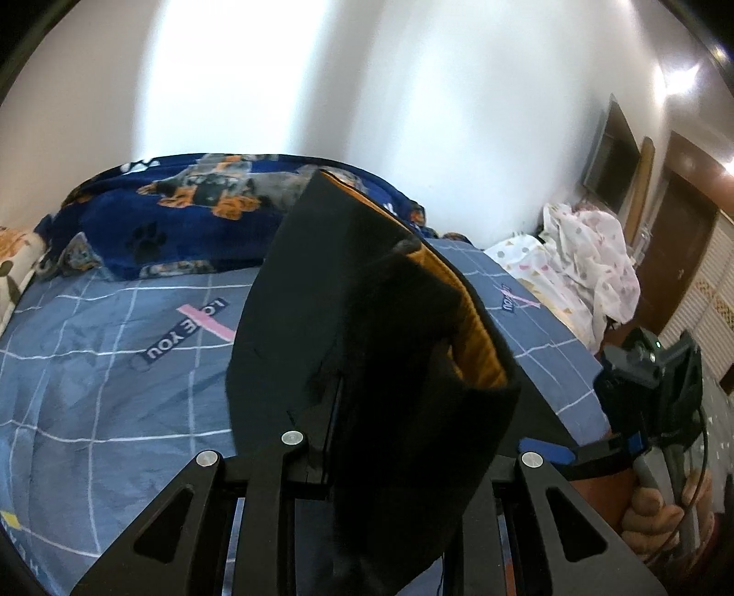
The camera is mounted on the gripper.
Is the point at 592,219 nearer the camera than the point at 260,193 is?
no
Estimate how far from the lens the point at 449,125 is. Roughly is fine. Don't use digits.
sixty-five centimetres
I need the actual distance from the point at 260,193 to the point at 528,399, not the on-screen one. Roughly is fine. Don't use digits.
fifty-three centimetres
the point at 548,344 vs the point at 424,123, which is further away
the point at 424,123
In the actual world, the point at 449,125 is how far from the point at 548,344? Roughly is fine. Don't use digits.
sixty-three centimetres
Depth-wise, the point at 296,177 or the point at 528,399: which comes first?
the point at 528,399
